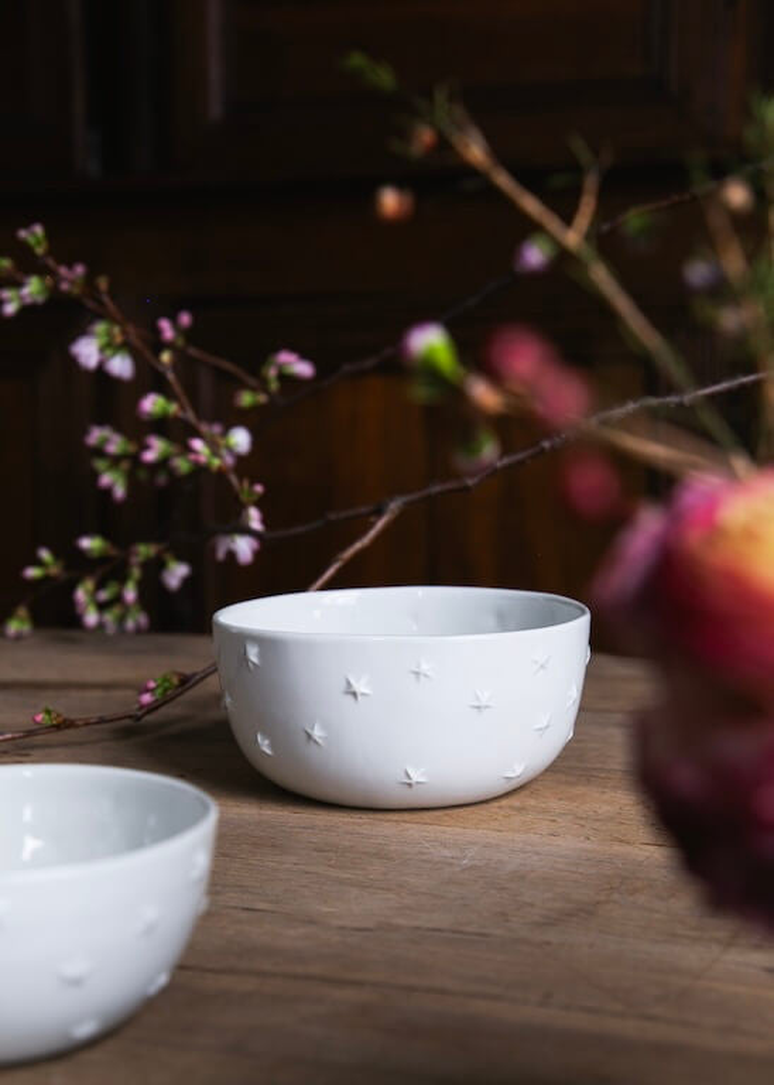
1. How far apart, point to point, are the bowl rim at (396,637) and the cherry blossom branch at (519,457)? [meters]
Somewhere around 0.156 m.
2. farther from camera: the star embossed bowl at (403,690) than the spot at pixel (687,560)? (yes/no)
Yes.
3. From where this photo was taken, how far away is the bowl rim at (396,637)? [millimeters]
Somewhere near 835 mm.
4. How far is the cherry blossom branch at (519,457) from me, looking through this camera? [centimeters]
Its depth is about 95.7 cm.
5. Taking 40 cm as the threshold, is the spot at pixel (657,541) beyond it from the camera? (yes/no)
Yes.
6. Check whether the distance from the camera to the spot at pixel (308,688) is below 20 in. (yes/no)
No.
